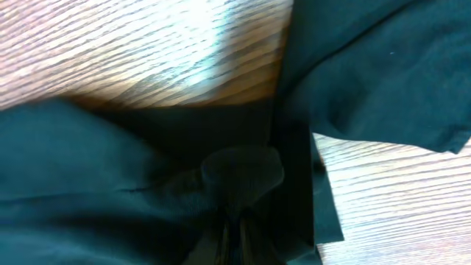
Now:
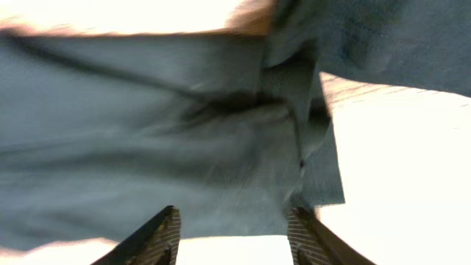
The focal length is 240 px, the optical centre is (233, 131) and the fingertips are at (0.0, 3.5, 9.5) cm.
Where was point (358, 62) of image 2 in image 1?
[342, 129]
